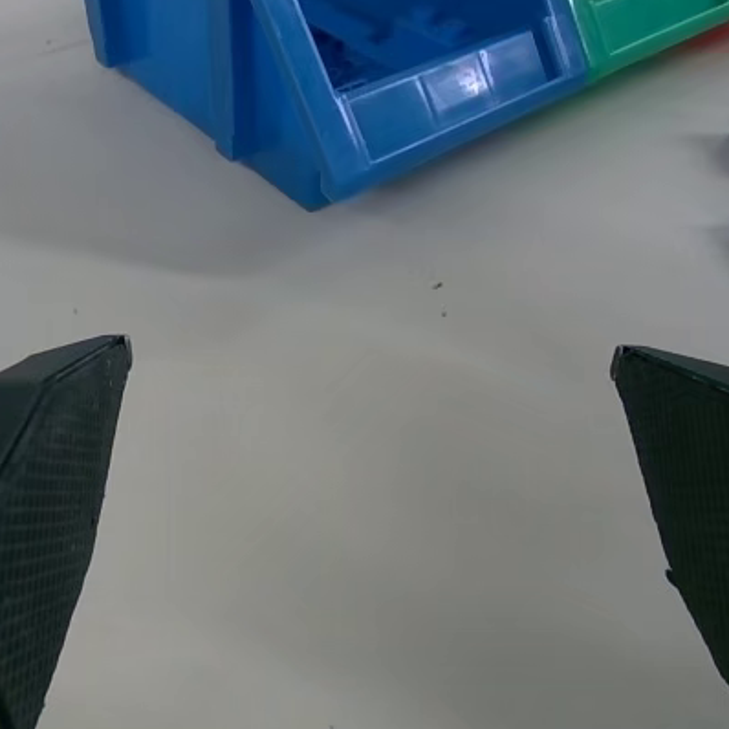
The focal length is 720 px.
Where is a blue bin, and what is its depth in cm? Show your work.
Position in the image: (347, 28)
Endpoints: (94, 43), (581, 43)
Span in pixels = 581 - 94 = 487 px
Physical span ≈ 19.1 cm
Distance from the camera = focal length × physical span / span in pixels = 720 × 19.1 / 487 = 28.2 cm
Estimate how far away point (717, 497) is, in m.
0.077
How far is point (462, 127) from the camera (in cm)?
23.1
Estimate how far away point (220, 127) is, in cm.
24.1
